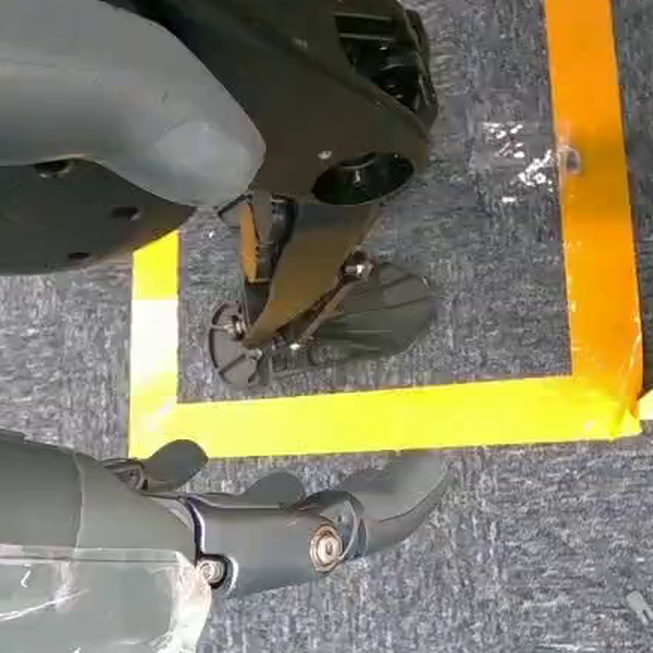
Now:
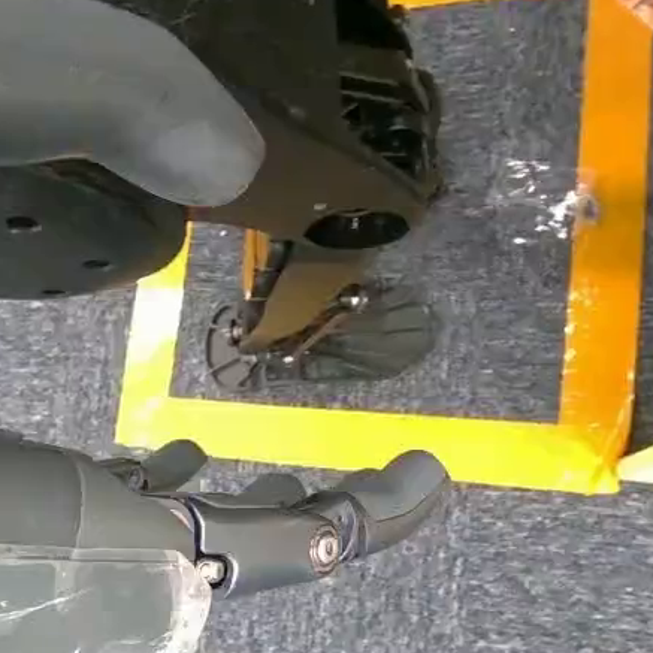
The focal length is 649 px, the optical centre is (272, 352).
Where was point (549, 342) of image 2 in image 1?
[550, 296]
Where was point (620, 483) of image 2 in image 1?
[642, 423]
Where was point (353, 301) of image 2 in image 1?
[358, 269]
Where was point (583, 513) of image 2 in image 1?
[609, 458]
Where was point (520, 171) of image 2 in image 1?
[498, 132]
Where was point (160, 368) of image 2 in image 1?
[165, 377]
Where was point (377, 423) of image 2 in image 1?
[390, 400]
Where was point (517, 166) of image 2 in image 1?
[494, 128]
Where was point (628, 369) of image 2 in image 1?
[632, 311]
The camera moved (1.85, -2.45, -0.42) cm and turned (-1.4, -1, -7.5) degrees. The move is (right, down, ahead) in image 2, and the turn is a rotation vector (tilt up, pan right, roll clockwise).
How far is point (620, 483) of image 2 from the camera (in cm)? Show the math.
Match in image 1: (642, 423)
Lens distortion: small
Corrected for the turn = (642, 423) rotated by (1.4, 1, 7.5) degrees = (644, 456)
Disparity in y = 456 − 483 = -27 px
Pixels from centre = 456 − 352 = 104 px
Depth = (focal length × move down − pixels from centre × move ahead) ÷ disparity = (649 × (-2.45) − 104 × (-0.42)) ÷ (-27) = (-1590.05 − (-43.68)) ÷ (-27) = -1546.37 ÷ (-27) = 57.3 cm
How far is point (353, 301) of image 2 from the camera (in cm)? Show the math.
Match in image 1: (358, 269)
Lens distortion: small
Corrected for the turn = (358, 269) rotated by (1.4, 1, 7.5) degrees = (381, 265)
Disparity in y = 265 − 301 = -36 px
Pixels from centre = 265 − 352 = -87 px
Depth = (focal length × move down − pixels from centre × move ahead) ÷ disparity = (649 × (-2.45) − (-87) × (-0.42)) ÷ (-36) = (-1590.05 − 36.54) ÷ (-36) = -1626.59 ÷ (-36) = 45.2 cm
